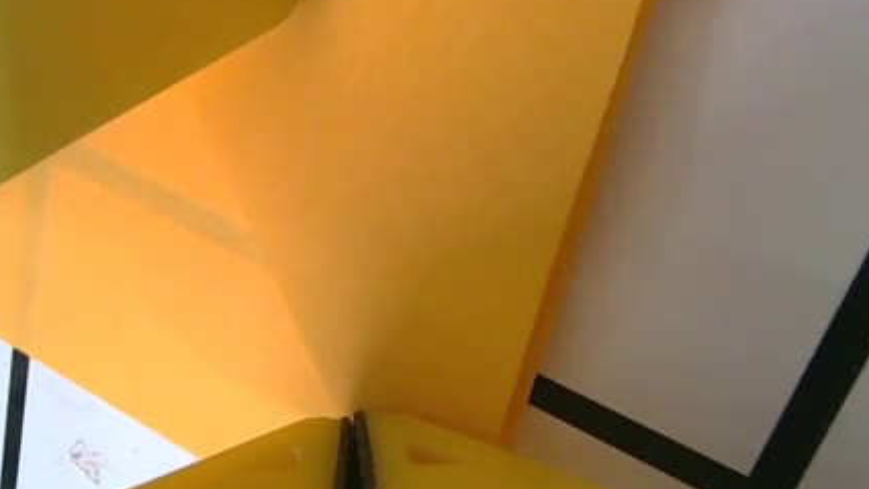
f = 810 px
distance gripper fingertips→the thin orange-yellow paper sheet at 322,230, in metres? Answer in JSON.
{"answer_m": 0.026}
